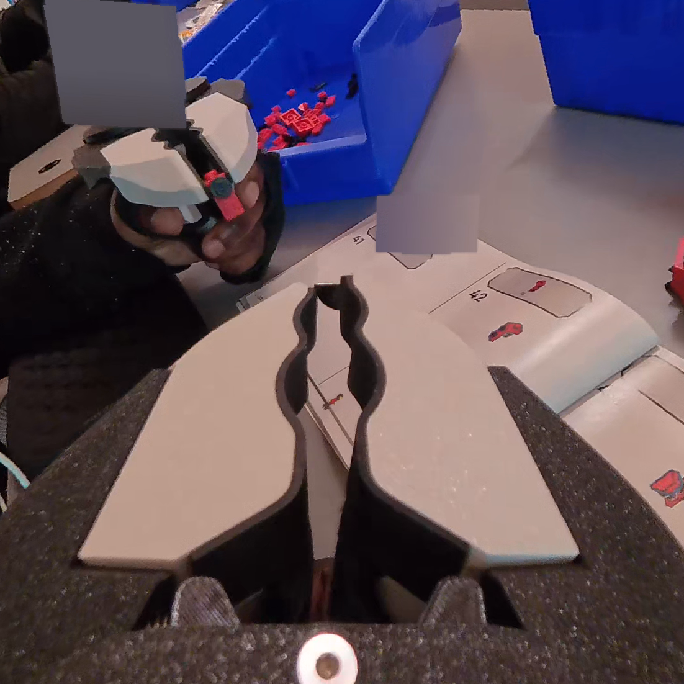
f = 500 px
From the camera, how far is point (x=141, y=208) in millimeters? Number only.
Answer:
227
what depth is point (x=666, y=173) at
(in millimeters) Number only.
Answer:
262
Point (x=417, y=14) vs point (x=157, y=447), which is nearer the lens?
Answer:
point (x=157, y=447)
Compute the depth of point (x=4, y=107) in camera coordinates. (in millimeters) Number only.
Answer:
757
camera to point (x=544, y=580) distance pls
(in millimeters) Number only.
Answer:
63
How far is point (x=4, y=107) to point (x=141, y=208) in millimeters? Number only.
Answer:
750
